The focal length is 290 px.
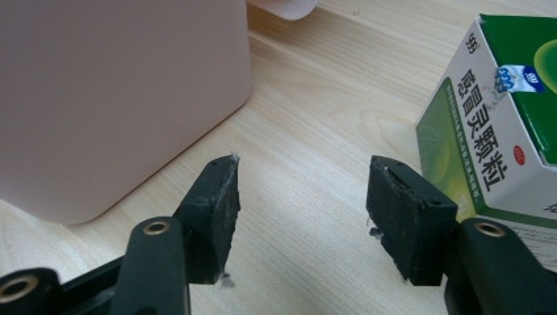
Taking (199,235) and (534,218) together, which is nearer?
(199,235)

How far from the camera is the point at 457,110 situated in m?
0.136

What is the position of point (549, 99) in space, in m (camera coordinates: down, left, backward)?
(-0.020, -0.094, -0.099)

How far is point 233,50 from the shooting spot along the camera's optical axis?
166 millimetres

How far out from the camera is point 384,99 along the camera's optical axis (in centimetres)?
20.8

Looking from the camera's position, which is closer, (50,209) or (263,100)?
(50,209)

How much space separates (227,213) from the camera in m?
0.084

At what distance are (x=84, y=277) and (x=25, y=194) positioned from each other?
0.088 metres

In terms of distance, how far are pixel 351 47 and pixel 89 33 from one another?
0.649 ft

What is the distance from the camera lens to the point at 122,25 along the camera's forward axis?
0.365 ft

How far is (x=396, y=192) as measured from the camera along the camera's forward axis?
0.080 meters

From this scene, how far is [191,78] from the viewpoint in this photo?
152mm

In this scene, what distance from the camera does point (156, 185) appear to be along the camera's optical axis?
0.167 m

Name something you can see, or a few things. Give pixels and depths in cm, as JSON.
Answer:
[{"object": "carton", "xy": [499, 131], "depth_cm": 10.5}, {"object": "pink box", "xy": [112, 92], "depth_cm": 12.2}]

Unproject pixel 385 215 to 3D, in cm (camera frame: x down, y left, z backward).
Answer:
(1.8, -3.3, -8.7)

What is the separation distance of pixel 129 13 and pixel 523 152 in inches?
5.89

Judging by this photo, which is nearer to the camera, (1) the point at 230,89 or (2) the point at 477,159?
(2) the point at 477,159
